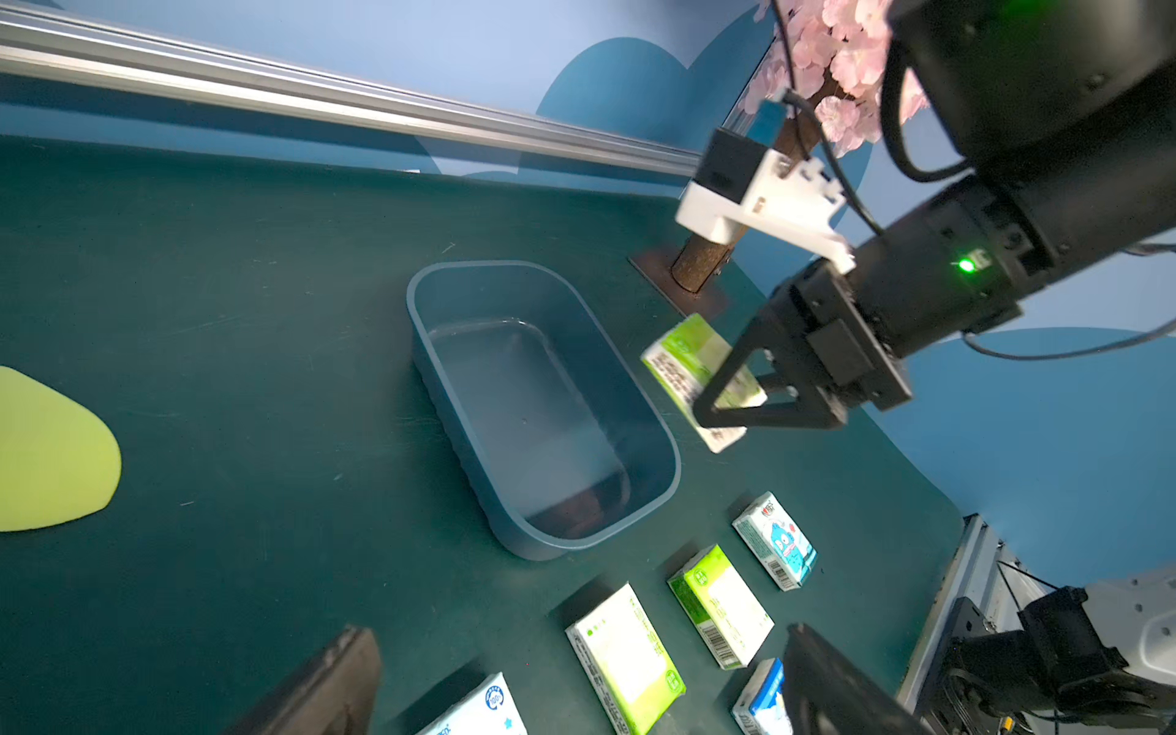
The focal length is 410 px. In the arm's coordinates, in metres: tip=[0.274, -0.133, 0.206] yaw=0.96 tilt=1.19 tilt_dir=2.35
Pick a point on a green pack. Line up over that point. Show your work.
Green pack: at (691, 364)
Going straight down, the gripper lands at: (441, 701)
Error right in the picture ≈ 0.085 m
Error up in the picture ≈ 0.137 m
Picture right, in the arm's axes = (cos(yaw), sin(yaw)) = (cos(0.96), sin(0.96)) = (0.574, 0.819)
Picture up, in the arm's axes = (-sin(yaw), cos(yaw)) = (-0.819, 0.574)
Move = error right * picture right + error up * picture up = 0.085 * (0.574, 0.819) + 0.137 * (-0.819, 0.574) = (-0.063, 0.148) m
Goal = tip + move = (0.274, -0.133) + (-0.063, 0.148) = (0.211, 0.015) m
Length of the move = sqrt((-0.063)^2 + 0.148^2) = 0.161 m
Already lined up (within 0.02 m)? 0.161 >= 0.02, so no
